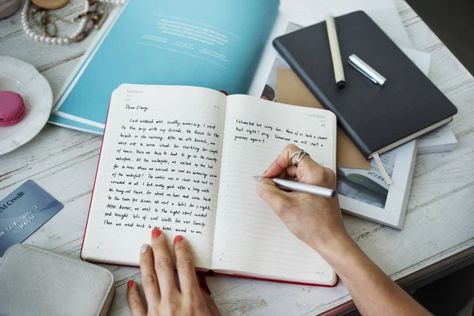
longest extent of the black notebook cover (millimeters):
222
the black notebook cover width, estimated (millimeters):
128
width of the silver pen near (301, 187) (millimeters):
9
